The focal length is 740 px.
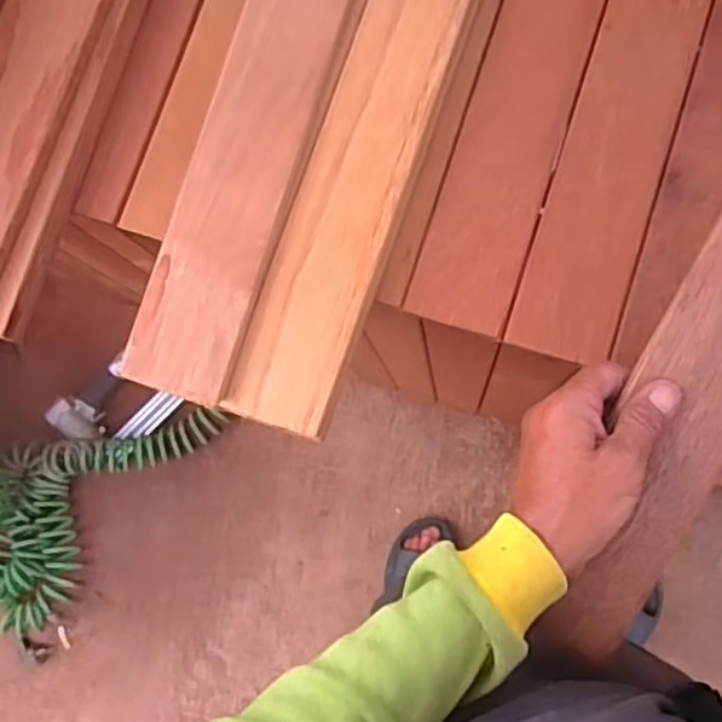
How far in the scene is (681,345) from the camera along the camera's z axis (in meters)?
0.384

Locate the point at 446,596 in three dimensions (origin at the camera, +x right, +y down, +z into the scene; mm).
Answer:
(41, 111, 346)

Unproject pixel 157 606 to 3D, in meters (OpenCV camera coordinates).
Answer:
(-0.354, 0.432, 1.315)

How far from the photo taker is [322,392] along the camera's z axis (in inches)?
17.92

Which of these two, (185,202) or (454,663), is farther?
(185,202)

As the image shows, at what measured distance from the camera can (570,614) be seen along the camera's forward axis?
0.411 metres

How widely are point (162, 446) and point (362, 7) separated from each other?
3.218 feet

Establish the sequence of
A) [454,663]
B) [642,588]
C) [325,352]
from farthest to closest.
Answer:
1. [325,352]
2. [642,588]
3. [454,663]

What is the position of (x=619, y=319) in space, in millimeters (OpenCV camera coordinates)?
(164, -26, 462)

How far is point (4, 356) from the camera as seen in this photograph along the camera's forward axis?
4.345 ft

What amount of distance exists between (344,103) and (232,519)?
0.976 meters

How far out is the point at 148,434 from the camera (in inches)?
51.89

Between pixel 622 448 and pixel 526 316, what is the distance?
0.442 feet

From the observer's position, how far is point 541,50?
49.5 cm

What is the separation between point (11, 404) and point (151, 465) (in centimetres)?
26.5

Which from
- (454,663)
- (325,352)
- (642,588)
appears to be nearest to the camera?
(454,663)

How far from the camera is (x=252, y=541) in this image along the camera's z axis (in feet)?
4.297

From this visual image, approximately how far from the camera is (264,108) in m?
0.476

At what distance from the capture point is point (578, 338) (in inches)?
18.13

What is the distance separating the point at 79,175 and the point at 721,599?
1130 millimetres

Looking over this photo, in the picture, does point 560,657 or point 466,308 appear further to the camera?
point 466,308

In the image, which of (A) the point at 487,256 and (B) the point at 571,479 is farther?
(A) the point at 487,256

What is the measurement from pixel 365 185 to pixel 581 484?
0.231 metres
